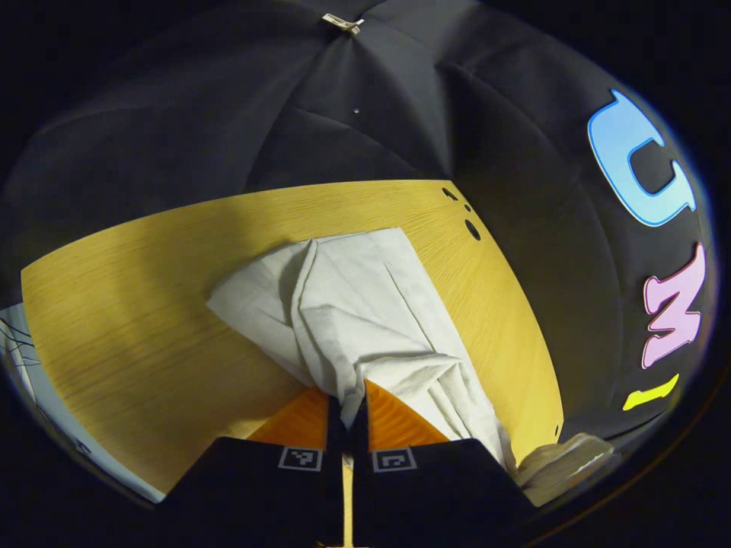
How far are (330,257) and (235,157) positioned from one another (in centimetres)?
42.2

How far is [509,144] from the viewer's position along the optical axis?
0.397 m

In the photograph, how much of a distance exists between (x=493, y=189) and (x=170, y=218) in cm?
62.1

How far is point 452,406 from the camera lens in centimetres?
17.5

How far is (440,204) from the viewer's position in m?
0.429

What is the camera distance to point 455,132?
1.579ft

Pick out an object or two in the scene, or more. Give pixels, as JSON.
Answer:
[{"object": "yellow wooden table", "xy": [136, 304]}]

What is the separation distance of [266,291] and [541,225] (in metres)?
0.582

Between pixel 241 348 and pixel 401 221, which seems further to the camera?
pixel 401 221

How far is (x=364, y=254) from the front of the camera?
0.206 metres

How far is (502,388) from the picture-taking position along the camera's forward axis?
0.916 ft

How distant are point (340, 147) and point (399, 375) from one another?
55.3 centimetres

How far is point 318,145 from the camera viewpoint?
0.483 meters

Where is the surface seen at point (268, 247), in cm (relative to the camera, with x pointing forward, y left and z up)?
(15.7, 6.6, 2.1)

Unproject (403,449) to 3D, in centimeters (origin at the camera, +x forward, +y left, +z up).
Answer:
(6.0, -1.4, -6.5)

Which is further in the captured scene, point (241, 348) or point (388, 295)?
point (388, 295)

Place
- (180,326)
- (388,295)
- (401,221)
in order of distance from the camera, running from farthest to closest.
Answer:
(401,221), (388,295), (180,326)

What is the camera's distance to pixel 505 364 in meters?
0.312
